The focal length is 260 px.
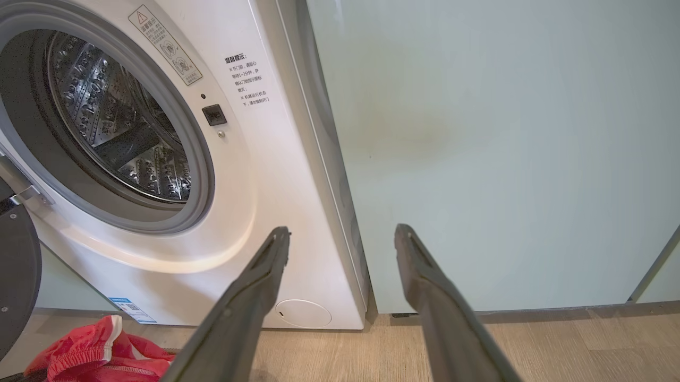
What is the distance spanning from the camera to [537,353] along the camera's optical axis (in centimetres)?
44.5

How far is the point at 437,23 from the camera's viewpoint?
0.701 ft

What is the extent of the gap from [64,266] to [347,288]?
625 millimetres

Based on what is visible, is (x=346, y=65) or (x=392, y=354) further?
(x=392, y=354)

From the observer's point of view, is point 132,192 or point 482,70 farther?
point 132,192

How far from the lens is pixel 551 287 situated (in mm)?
393

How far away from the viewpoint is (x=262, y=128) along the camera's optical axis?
10.94 inches

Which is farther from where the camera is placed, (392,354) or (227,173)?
(392,354)

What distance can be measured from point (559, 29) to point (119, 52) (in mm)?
418

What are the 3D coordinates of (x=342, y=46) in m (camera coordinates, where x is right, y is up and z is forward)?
(0.004, 0.130, 0.231)

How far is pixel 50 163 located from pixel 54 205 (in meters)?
0.093

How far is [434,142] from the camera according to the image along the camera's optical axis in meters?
0.275

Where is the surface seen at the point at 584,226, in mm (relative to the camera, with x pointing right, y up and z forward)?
(312, -45, 320)

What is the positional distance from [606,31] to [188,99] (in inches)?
15.89

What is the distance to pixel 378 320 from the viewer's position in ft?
1.832

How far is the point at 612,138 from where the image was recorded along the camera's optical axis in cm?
25.3

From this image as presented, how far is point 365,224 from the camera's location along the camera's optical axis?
351 millimetres

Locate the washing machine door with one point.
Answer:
(16, 275)
